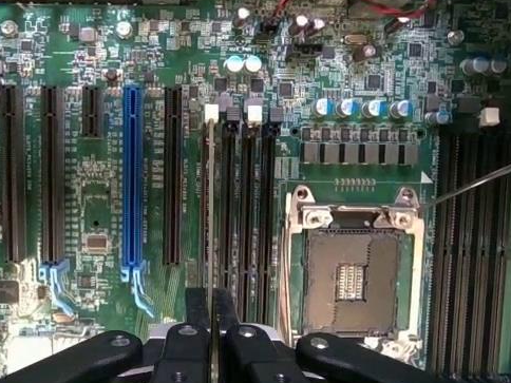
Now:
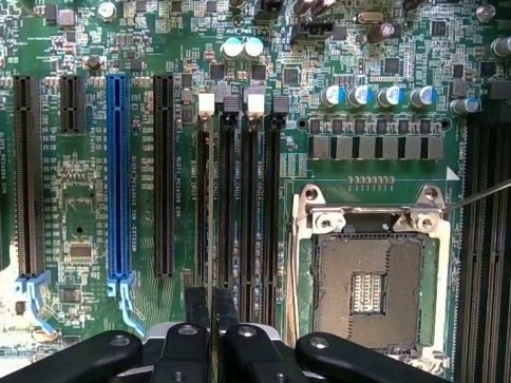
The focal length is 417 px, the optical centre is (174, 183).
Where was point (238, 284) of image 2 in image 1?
[236, 273]
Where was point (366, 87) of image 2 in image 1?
[351, 100]
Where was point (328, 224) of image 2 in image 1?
[317, 220]
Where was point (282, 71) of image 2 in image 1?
[278, 84]
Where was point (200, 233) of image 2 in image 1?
[203, 227]
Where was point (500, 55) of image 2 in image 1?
[468, 74]
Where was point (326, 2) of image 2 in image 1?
[317, 26]
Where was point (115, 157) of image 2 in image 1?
[130, 159]
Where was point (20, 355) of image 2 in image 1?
[41, 335]
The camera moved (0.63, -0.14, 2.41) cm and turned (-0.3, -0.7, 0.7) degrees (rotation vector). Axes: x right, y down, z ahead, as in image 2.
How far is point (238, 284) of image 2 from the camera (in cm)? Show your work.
Match in image 1: (236, 273)
Lens distortion: small
Corrected for the turn = (236, 273) rotated by (0.3, 0.7, -0.7) degrees = (242, 270)
Shift in y = 270 - 284 = -14 px
Pixels from centre = 270 - 183 = 87 px
Depth = (focal length · move down - pixels from centre · move ahead) / shift = (417 · (-0.14) - 87 · 2.41) / (-14) = (-58.38 - 209.67) / (-14) = -268.05 / (-14) = 19.1 cm
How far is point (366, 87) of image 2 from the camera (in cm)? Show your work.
Match in image 1: (351, 100)
Lens distortion: small
Corrected for the turn = (351, 100) rotated by (0.3, 0.7, -0.7) degrees = (356, 95)
Shift in x = 356 - 366 = -10 px
Pixels from centre = 356 - 174 = 182 px
Depth = (focal length · move right - pixels from centre · move ahead) / shift = (417 · 0.63 - 182 · 2.41) / (-10) = (262.71 - 438.62) / (-10) = -175.91 / (-10) = 17.6 cm
